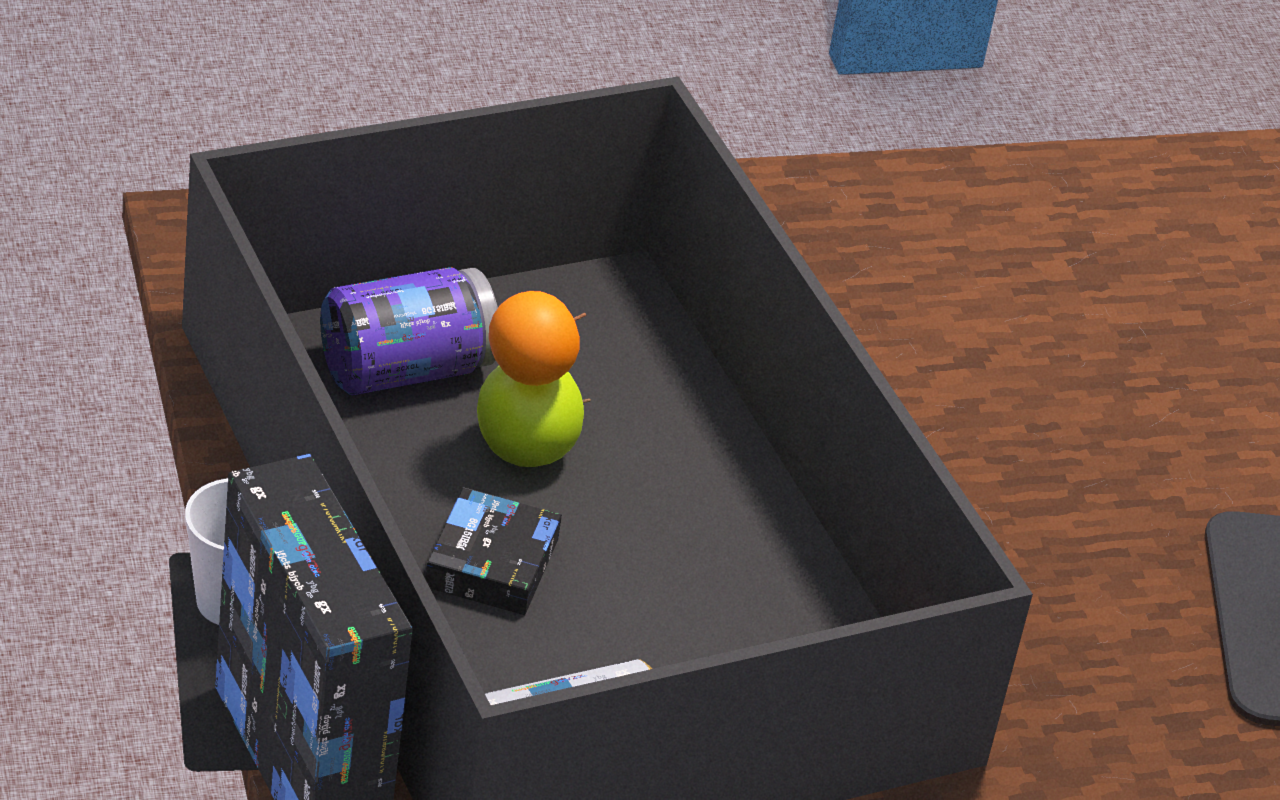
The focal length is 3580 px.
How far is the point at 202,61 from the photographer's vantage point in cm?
457.1

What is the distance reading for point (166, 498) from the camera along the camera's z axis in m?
3.961

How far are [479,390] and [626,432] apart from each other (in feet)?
0.390

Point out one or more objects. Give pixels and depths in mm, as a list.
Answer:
- box (308, 639): 2280 mm

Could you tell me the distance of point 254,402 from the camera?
8.611ft

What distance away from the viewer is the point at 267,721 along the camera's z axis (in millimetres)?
2398

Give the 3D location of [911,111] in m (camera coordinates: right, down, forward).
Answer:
(0.354, -0.377, 4.675)

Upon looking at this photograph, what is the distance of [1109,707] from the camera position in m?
2.586

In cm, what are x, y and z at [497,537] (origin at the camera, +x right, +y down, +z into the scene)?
(-10.3, 10.0, 259.9)

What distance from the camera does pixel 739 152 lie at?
456.4 centimetres

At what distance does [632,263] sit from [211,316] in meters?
0.380

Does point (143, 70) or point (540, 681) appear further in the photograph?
point (143, 70)

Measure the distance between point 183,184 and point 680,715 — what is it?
85.21 inches

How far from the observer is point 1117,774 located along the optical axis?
2.537 meters

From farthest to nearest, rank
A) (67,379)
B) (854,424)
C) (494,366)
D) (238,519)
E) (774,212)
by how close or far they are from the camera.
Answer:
(67,379), (774,212), (494,366), (854,424), (238,519)

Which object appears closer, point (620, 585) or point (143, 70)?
point (620, 585)

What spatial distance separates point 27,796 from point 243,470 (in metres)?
1.348

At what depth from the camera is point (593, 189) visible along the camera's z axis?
2843 millimetres
